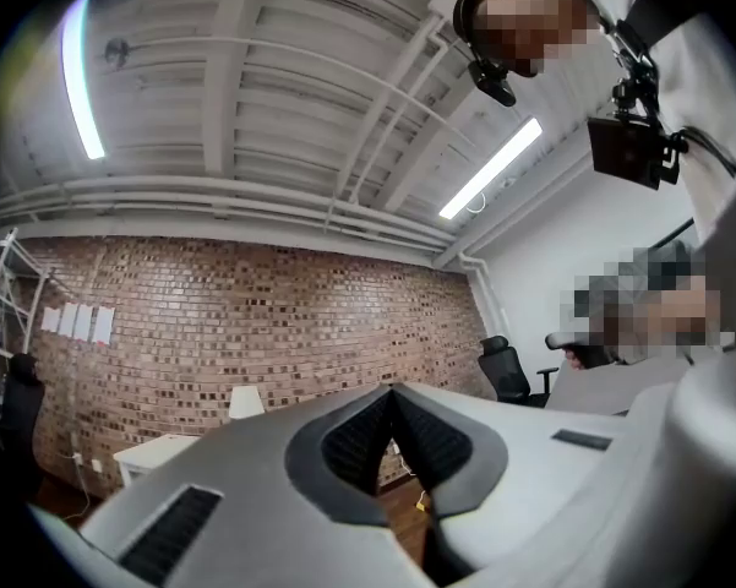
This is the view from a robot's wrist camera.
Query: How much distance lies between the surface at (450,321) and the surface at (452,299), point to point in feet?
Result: 1.3
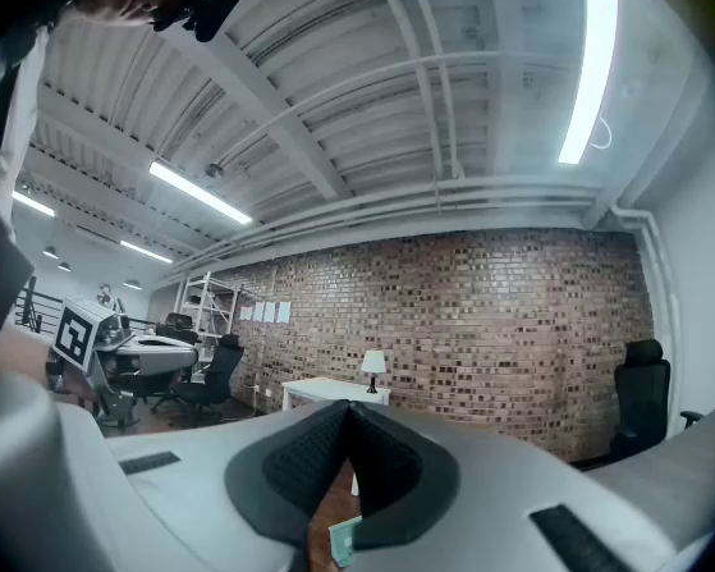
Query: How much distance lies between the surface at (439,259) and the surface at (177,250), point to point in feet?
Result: 19.2
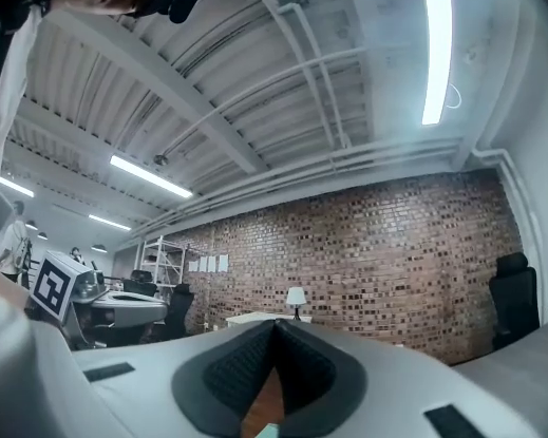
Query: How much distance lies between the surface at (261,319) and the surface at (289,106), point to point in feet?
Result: 7.7
